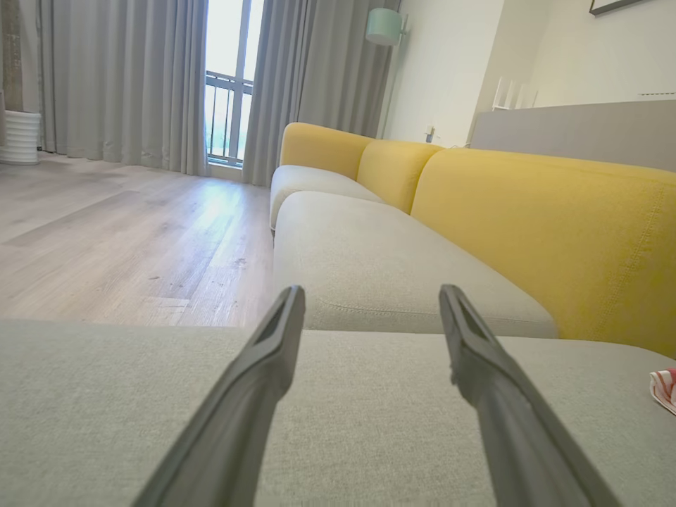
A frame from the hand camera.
(1) The yellow backrest @ (574, 233) — depth (meters)?
Solution: 0.72 m
(2) Figure out whether the spot at (114, 272) or the spot at (469, 479) is nearer the camera.
Solution: the spot at (469, 479)
(3) Estimate the camera's range to the spot at (258, 195). (in meters)
Solution: 3.06 m
(4) Give me the range from the camera to the spot at (119, 119). (in meters)
Solution: 3.22 m
(5) How far back is the spot at (248, 119) relative to the spot at (539, 53), as seen by the camera (meters)?
Solution: 1.68 m
(6) At what distance from the camera does the spot at (253, 189) appear (meters)?
Solution: 3.25 m
